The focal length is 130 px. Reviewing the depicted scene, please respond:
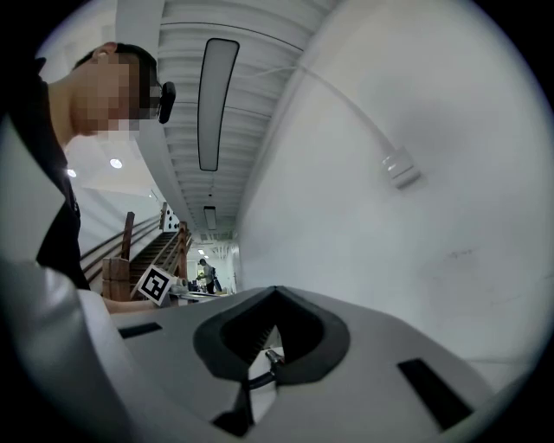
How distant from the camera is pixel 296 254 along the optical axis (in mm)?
797

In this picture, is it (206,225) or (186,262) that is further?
(206,225)

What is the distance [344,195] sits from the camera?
48.2cm

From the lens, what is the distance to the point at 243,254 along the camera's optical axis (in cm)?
233.7

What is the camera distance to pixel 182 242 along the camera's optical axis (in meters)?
2.31

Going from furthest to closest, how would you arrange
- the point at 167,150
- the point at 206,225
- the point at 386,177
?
the point at 206,225, the point at 167,150, the point at 386,177

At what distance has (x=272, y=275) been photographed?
1.15 m

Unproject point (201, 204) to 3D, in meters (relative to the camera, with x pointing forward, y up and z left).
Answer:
(2.491, 0.328, 1.600)

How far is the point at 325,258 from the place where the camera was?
576 millimetres

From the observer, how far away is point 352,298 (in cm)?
42.6

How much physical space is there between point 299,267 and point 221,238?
4.00 metres

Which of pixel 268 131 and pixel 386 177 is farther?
pixel 268 131

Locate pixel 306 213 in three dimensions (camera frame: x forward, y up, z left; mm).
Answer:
(708, 39, -159)

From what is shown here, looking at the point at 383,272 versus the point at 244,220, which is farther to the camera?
the point at 244,220

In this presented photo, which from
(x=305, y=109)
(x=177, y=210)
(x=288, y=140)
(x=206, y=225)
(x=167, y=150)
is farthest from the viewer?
(x=206, y=225)

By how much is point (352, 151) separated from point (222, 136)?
4.736ft

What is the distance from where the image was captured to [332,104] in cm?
47.7

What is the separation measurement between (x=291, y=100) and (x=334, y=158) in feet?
2.40

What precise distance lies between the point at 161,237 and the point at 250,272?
11.946ft

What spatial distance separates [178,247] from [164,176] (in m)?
1.50

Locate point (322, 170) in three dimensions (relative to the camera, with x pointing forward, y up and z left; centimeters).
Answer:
(58.8, 24.2, -21.3)

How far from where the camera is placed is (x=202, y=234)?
149.26 inches

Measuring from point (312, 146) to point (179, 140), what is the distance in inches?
59.71
